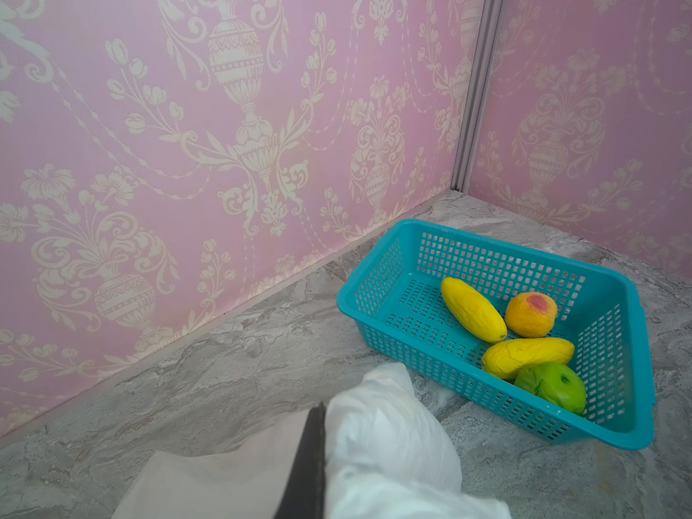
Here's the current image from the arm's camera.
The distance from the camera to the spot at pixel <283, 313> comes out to 58.0 cm.
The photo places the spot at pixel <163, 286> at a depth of 49.7 cm.
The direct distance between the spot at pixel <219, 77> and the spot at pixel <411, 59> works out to 42.1 cm.
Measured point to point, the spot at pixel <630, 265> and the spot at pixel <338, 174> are 62.3 cm apart.
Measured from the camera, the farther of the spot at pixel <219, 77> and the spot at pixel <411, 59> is the spot at pixel <411, 59>.
